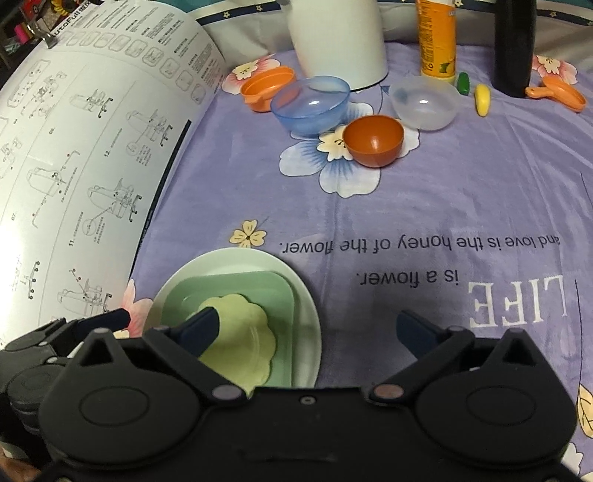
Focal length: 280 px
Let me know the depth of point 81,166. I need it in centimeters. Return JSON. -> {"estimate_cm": 28.5}
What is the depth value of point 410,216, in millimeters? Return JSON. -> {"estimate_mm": 249}
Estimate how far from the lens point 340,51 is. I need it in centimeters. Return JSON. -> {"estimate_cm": 32.4}
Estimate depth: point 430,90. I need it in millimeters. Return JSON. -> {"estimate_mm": 308}
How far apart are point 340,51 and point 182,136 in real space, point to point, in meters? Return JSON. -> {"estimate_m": 0.301}
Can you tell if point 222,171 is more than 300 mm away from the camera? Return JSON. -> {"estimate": true}
